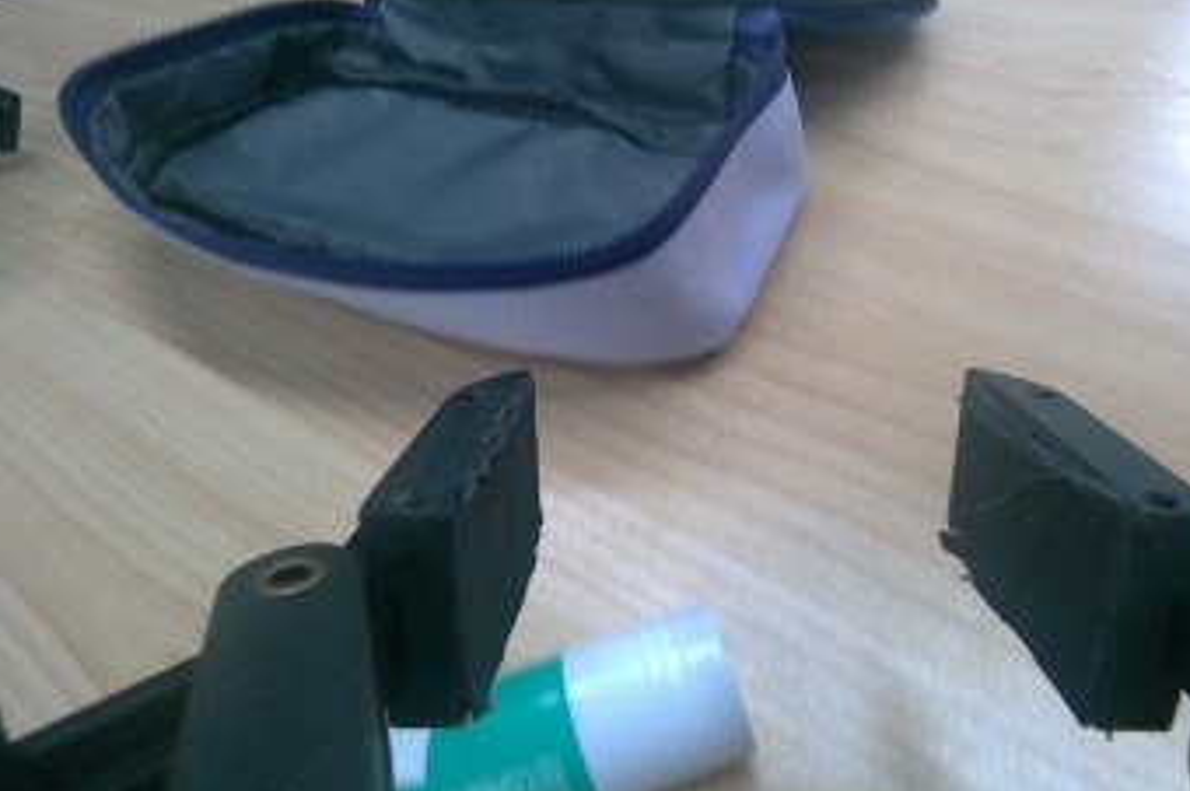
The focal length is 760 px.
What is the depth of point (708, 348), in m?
0.182
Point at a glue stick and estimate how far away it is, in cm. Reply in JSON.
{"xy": [617, 722], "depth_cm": 11.8}
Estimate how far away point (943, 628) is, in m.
0.142
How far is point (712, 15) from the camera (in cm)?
22.8
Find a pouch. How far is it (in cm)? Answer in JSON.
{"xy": [488, 152], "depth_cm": 24.7}
